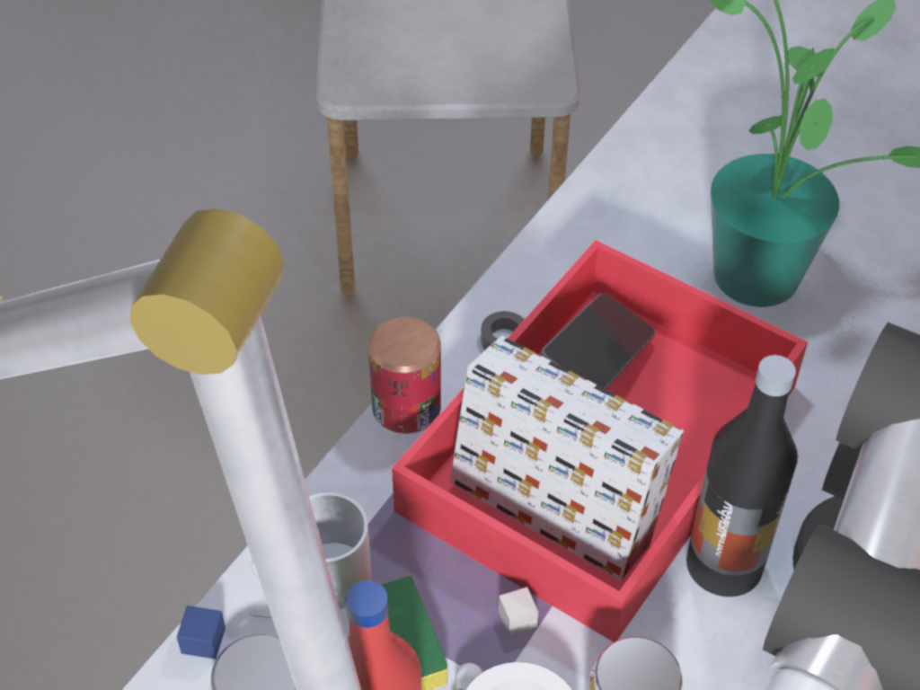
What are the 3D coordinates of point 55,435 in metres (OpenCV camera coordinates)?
(-0.702, 0.157, 2.535)

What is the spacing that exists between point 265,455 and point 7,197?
231.4cm

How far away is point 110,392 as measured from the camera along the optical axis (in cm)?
259.7

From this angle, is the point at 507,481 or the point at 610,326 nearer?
the point at 507,481

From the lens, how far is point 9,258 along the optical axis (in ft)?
9.214

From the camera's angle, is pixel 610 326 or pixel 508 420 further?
pixel 610 326

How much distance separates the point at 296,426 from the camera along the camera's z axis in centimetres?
255.1

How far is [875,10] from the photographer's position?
1461mm

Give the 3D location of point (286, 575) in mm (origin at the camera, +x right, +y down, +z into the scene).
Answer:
(-102, 135, 855)

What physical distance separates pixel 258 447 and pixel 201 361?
83 millimetres

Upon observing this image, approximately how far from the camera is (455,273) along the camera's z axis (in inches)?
109.85

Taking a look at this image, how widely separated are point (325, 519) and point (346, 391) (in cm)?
119.2

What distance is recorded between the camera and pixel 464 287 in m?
2.768

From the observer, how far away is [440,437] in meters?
1.471

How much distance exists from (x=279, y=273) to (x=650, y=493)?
0.702 meters

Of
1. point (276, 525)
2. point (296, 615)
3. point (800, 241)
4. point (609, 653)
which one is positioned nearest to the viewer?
point (276, 525)

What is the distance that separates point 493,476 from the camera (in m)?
1.440
